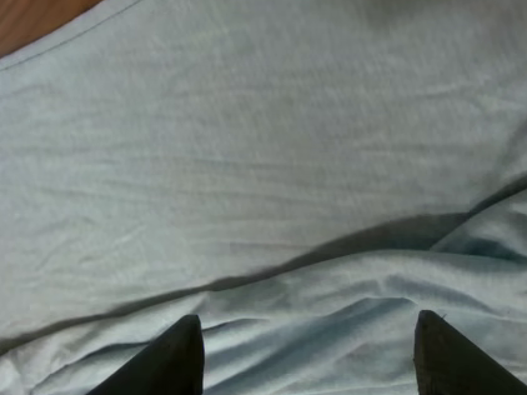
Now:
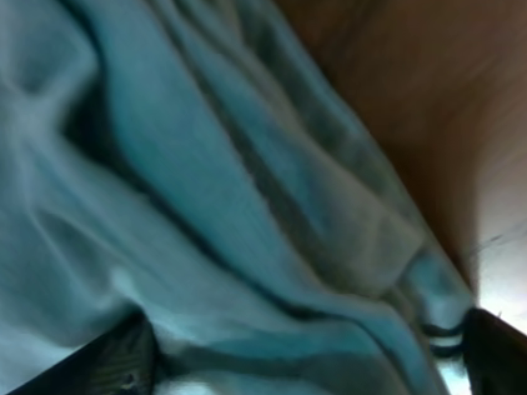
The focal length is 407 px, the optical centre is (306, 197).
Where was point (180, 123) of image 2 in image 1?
out of view
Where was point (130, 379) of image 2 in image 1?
on the gripper
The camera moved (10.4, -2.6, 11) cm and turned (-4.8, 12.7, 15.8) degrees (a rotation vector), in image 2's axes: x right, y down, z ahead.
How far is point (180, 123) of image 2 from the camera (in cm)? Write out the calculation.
In image 1: out of view, so can't triangulate
Estimated depth ~ 7.2 cm
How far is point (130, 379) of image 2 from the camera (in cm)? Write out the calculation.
In image 1: it moves with the camera, so can't triangulate
Estimated depth ~ 8.3 cm
